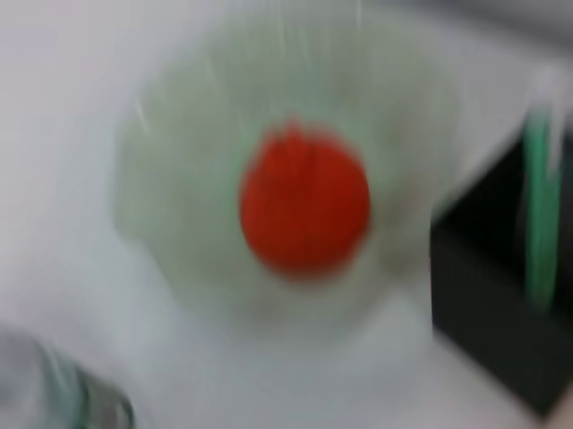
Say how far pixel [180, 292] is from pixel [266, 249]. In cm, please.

It's about 7.0 centimeters.

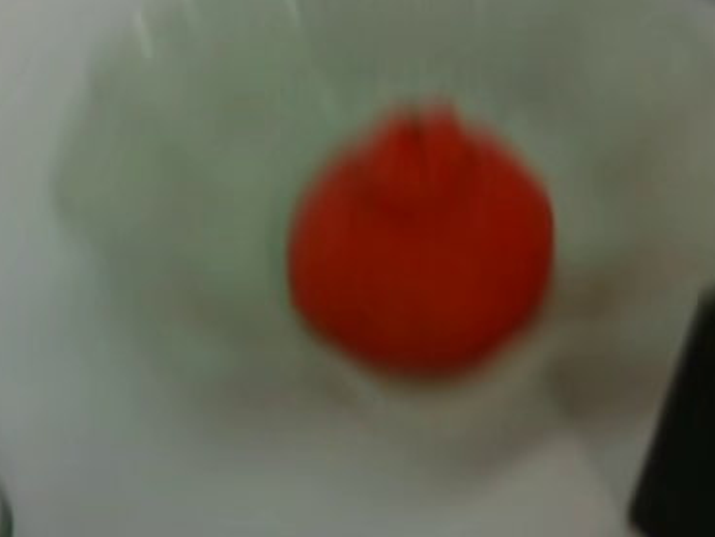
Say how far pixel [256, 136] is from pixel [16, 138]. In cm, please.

It's about 10.0 centimeters.

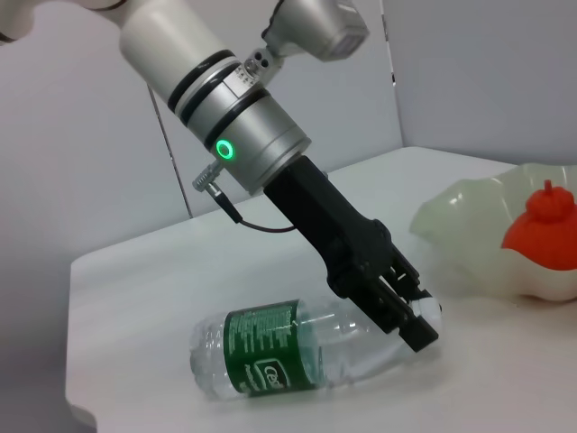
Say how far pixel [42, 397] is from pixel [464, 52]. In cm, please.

It's about 79.9 centimeters.

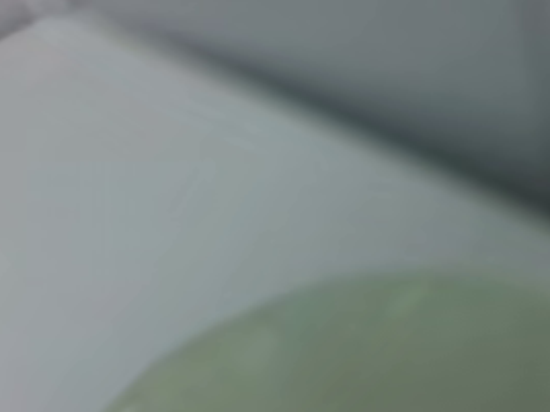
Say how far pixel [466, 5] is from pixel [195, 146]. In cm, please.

It's about 17.5 centimeters.

